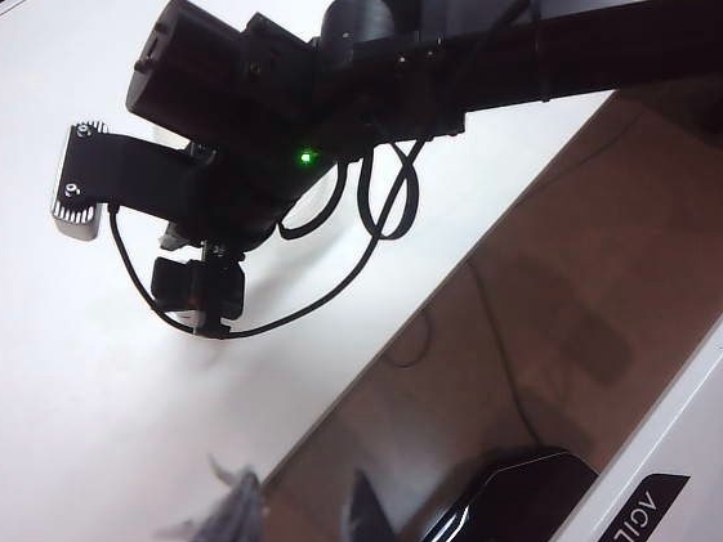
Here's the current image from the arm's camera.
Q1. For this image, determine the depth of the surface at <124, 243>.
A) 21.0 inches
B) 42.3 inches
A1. A) 21.0 inches

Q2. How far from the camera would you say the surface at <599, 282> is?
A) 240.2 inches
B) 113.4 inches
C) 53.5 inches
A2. C) 53.5 inches

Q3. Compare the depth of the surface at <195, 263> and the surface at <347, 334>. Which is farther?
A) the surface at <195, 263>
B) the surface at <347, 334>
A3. B) the surface at <347, 334>

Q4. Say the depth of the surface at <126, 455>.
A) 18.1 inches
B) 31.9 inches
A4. A) 18.1 inches

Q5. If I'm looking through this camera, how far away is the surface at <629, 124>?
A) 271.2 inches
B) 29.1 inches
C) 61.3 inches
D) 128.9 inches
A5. C) 61.3 inches

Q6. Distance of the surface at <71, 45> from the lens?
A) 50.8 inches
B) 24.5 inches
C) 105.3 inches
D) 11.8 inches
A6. B) 24.5 inches

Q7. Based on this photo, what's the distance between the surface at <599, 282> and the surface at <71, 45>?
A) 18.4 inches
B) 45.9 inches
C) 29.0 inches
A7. B) 45.9 inches

